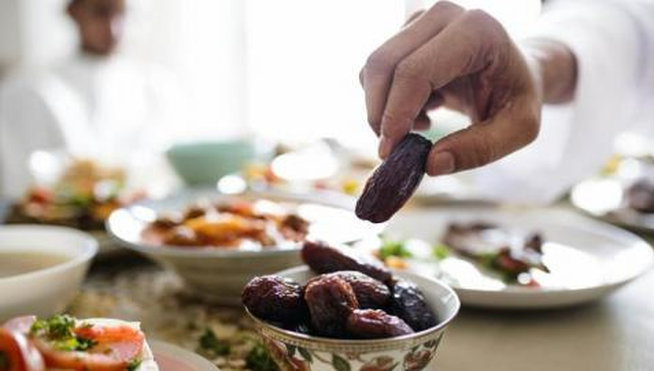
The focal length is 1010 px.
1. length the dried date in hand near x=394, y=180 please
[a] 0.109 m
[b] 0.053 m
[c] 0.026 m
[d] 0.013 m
b
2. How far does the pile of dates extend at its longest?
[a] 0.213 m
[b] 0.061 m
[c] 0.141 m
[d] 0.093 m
d
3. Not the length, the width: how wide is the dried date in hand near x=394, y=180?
0.023 m
